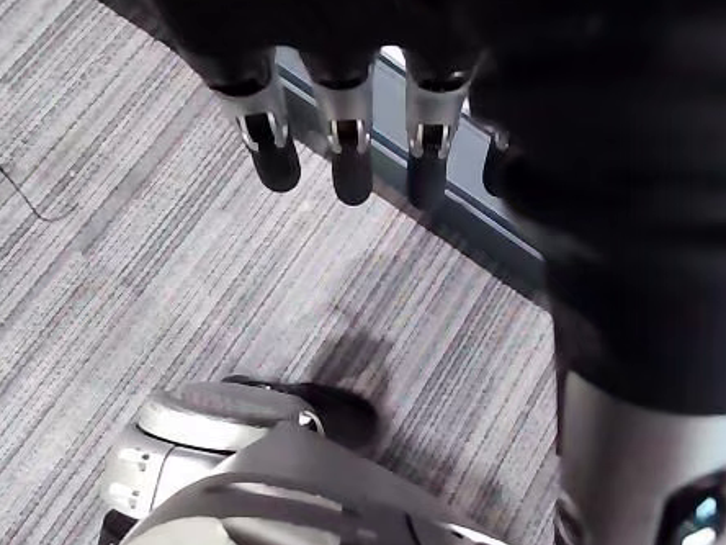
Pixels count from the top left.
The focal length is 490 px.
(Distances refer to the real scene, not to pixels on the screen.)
distance from pixel (x=182, y=331) to pixel (x=528, y=517)?
around 44.9 cm

How far back from the lens is pixel (x=182, y=331)?
around 57.0 cm

How far is pixel (x=528, y=517) from where the picture was taken?
around 53.3 cm

Estimate depth: pixel (x=74, y=419).
around 54.4 cm

Please estimate how far pixel (x=334, y=53) lies from pixel (x=270, y=15).
around 1.3 cm

Based on this photo, what's the distance between pixel (x=197, y=0) and pixel (x=584, y=413)?
around 9.5 cm

How far does the camera sit from pixel (x=270, y=15)?
around 8.7 cm

Give the depth of pixel (x=584, y=413) relative to the camera.
around 8.2 cm

